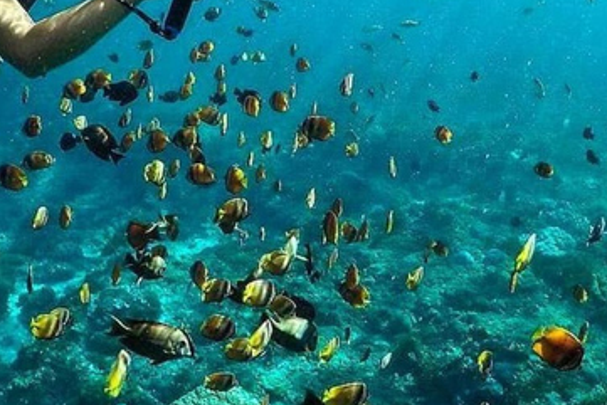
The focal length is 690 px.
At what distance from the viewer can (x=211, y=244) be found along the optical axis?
65.7 ft

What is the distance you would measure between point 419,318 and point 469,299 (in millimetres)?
1514

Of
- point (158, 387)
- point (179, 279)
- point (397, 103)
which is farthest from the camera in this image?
point (397, 103)

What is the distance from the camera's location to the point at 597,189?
25538 mm

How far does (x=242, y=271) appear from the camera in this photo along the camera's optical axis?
17096 millimetres

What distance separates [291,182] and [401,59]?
35726 mm

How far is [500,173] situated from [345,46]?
5259cm

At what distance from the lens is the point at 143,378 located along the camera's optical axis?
1310cm

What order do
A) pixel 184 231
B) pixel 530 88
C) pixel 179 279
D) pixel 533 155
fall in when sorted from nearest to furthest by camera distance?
pixel 179 279 → pixel 184 231 → pixel 533 155 → pixel 530 88

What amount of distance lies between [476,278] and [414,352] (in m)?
4.70

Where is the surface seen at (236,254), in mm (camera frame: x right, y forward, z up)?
(-1765, 18222, -1350)

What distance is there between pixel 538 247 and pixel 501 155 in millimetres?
9828

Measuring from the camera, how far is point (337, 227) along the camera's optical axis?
7.62 m

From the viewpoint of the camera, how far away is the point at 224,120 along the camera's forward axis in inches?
342

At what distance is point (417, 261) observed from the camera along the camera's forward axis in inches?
707

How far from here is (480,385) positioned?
1216cm

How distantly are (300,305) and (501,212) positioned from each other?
17151 millimetres

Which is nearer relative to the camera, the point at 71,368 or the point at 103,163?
the point at 71,368

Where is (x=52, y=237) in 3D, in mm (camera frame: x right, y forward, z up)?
(-7259, 20051, -996)

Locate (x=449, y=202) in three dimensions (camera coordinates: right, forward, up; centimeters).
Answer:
(474, 2214, 3)

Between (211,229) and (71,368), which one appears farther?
(211,229)

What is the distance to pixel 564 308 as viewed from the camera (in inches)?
639

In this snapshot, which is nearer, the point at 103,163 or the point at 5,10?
the point at 5,10
